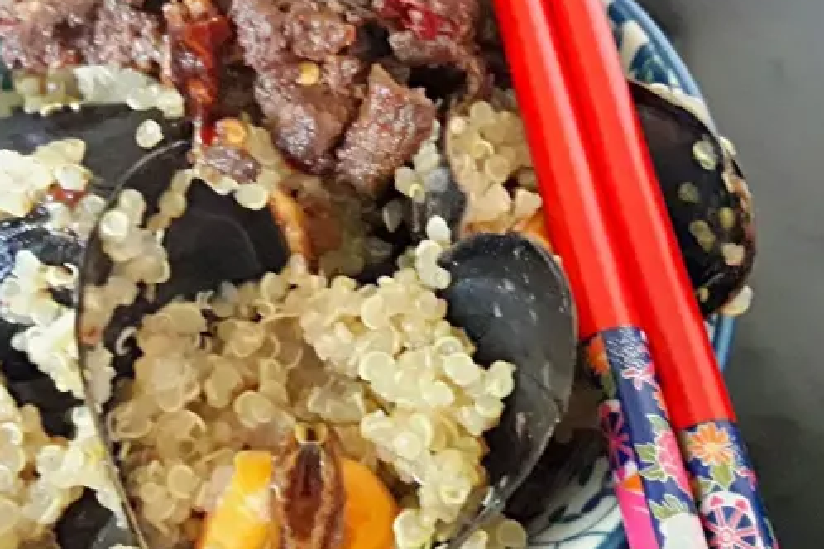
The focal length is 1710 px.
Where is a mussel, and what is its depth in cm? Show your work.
Location: (308, 470)
Edge pixels: (60, 534), (571, 316)
Apparent size = √((571 − 60)² + (534 − 316)²) = 556 px
True size ≈ 7.8 cm
Distance = focal length × true size / apparent size = 1710 × 7.8 / 556 = 24.0 cm
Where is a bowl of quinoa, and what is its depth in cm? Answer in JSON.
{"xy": [189, 419], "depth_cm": 24.8}
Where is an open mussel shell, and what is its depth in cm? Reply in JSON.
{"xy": [192, 273], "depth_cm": 25.8}
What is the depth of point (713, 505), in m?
0.234
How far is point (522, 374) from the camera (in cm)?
24.2
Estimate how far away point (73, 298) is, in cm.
24.6
